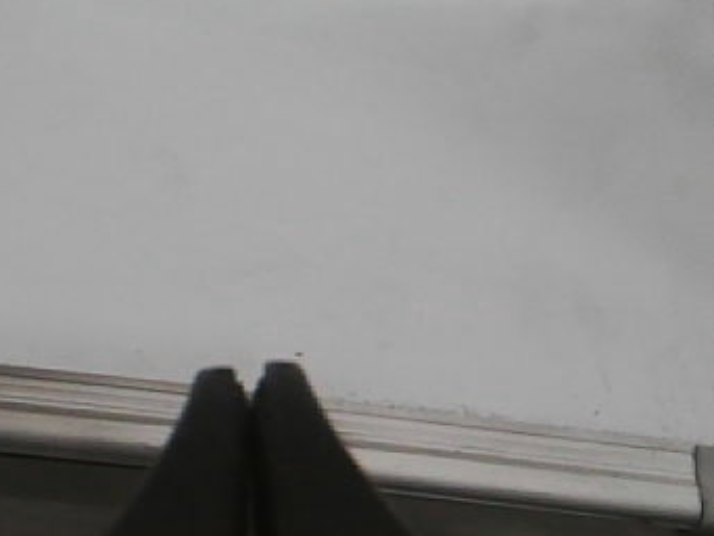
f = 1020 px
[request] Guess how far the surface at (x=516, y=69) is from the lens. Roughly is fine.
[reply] 0.30 m
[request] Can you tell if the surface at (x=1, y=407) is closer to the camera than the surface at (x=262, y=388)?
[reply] no
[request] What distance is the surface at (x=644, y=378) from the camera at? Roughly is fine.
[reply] 0.29 m
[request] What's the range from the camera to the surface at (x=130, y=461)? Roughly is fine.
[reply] 0.27 m
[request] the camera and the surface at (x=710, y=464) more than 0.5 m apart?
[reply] no
